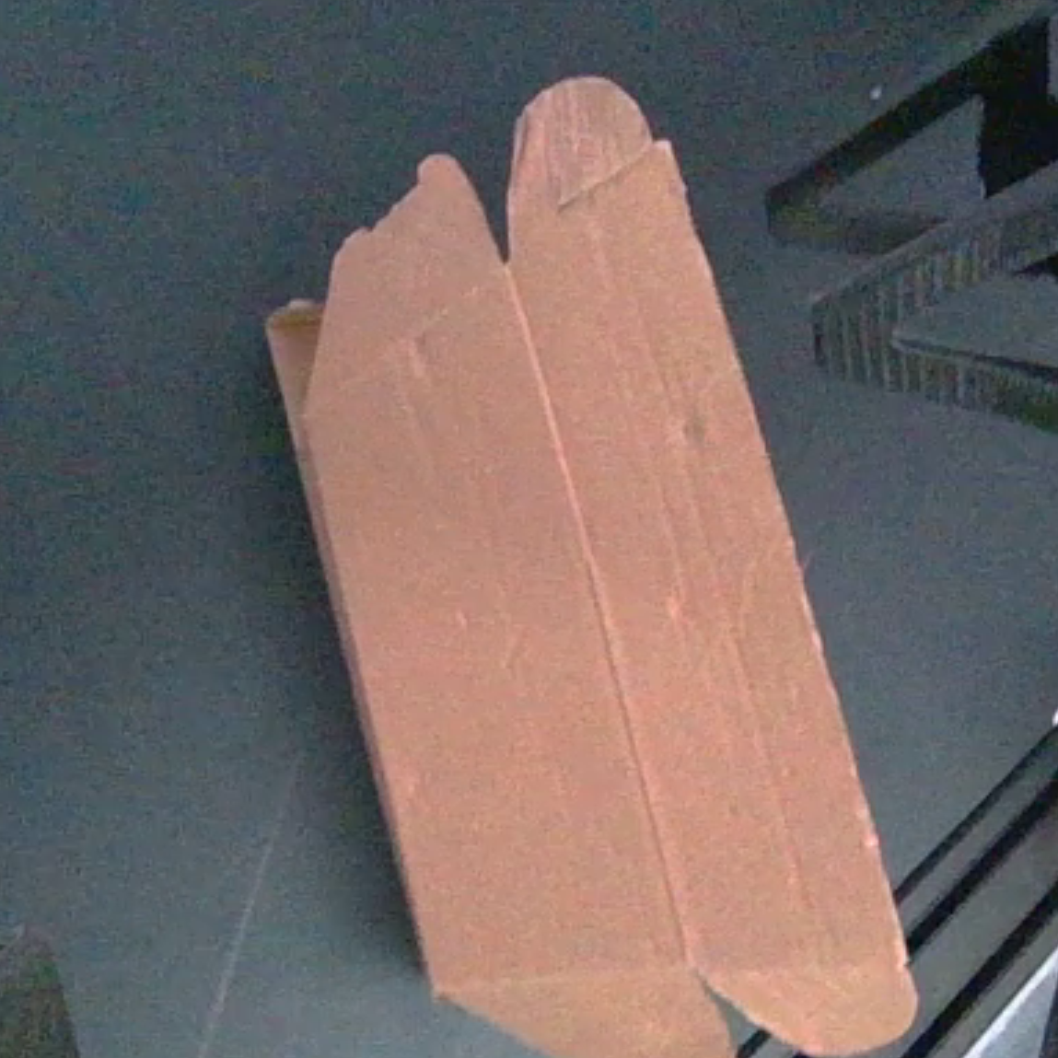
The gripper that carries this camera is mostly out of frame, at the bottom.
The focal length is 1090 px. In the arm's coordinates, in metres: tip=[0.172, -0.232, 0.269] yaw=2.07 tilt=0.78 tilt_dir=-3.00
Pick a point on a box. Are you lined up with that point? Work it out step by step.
Box: at (609, 741)
Where the gripper would land, going straight down: (287, 952)
Offset right in the picture: about 0.059 m
Offset up in the picture: about 0.050 m
Picture right, in the arm's axes = (cos(yaw), sin(yaw)) = (cos(2.07), sin(2.07)) = (-0.479, 0.878)
Picture up, in the arm's axes = (-sin(yaw), cos(yaw)) = (-0.878, -0.479)
Move = offset right * picture right + offset up * picture up = 0.059 * (-0.479, 0.878) + 0.050 * (-0.878, -0.479) = (-0.072, 0.028) m
Goal = tip + move = (0.172, -0.232) + (-0.072, 0.028) = (0.100, -0.204) m
Distance to move = sqrt((-0.072)^2 + 0.028^2) = 0.077 m
Lined up (within 0.02 m)? 0.077 >= 0.02, so no
